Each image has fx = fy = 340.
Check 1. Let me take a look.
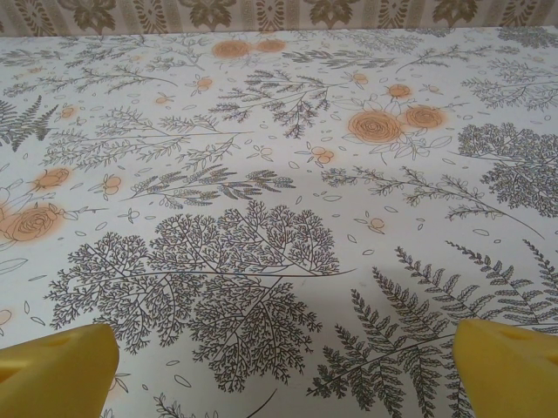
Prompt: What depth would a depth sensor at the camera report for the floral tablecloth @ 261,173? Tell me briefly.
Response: The depth of the floral tablecloth @ 261,173 is 23.2 cm.

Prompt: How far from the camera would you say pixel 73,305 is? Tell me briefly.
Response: Measured from the camera, pixel 73,305 is 17.5 cm away.

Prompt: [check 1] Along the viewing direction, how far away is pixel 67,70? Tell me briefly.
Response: In camera coordinates, pixel 67,70 has a depth of 33.2 cm.

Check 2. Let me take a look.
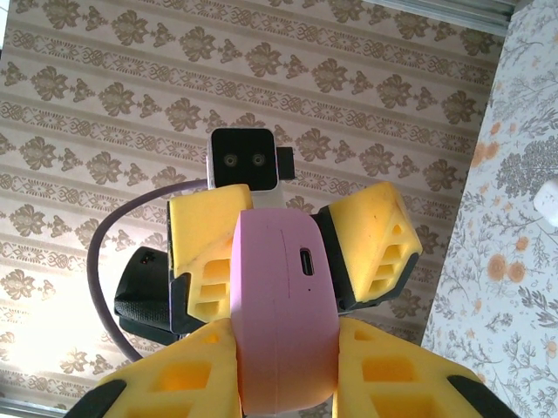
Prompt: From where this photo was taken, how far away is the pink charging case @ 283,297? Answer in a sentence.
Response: The estimated depth of the pink charging case @ 283,297 from the camera is 7.9 cm.

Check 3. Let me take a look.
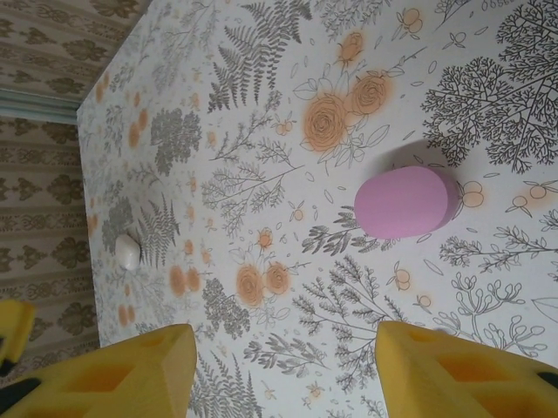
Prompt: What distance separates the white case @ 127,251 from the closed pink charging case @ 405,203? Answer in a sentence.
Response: The distance separating the white case @ 127,251 and the closed pink charging case @ 405,203 is roughly 44.0 cm.

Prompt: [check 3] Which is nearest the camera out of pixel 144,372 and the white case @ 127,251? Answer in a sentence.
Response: Of pixel 144,372 and the white case @ 127,251, the camera is closer to pixel 144,372.

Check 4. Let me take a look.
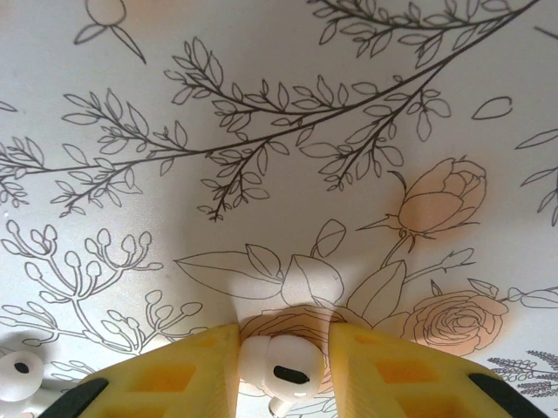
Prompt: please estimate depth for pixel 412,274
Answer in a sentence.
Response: Seen from the camera, pixel 412,274 lies at a depth of 8.1 cm.

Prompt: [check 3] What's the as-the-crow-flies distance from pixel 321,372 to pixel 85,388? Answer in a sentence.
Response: The segment joining pixel 321,372 and pixel 85,388 has a length of 24.4 cm.

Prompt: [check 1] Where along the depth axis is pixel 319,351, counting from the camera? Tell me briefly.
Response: The camera's distance to pixel 319,351 comes out to 15.7 cm.

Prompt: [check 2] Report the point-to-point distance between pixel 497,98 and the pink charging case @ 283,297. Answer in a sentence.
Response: Pixel 497,98 and the pink charging case @ 283,297 sit about 67.2 cm from each other.

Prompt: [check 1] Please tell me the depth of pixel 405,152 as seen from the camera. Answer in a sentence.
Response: The estimated depth of pixel 405,152 from the camera is 24.1 cm.

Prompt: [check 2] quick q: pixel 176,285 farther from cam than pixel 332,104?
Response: no

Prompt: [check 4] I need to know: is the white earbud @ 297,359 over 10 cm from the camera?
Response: no

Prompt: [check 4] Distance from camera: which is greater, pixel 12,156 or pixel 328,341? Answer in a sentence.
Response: Of pixel 12,156 and pixel 328,341, the more remote from the camera is pixel 328,341.

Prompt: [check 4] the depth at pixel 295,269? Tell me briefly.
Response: The z-distance from the camera to pixel 295,269 is 8.1 cm.

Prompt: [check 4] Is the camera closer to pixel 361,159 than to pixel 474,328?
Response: yes

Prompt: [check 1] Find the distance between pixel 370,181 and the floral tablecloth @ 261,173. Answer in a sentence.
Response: The straight-line distance between pixel 370,181 and the floral tablecloth @ 261,173 is 7.2 cm.

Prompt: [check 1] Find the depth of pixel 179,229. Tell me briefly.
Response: The camera's distance to pixel 179,229 comes out to 20.4 cm.

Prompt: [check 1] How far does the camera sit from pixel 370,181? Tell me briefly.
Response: The range from the camera to pixel 370,181 is 22.4 cm.

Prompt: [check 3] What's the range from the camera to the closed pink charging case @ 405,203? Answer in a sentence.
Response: The camera sees the closed pink charging case @ 405,203 at a depth of 19.6 cm.

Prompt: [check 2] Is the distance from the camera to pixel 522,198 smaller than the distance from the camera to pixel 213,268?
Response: no

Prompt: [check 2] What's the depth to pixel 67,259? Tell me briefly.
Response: The scene depth at pixel 67,259 is 71.0 cm.

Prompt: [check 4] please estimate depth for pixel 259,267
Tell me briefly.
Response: The depth of pixel 259,267 is 8.1 cm.

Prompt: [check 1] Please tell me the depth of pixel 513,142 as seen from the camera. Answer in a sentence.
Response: From the look of it, pixel 513,142 is 24.4 cm from the camera.

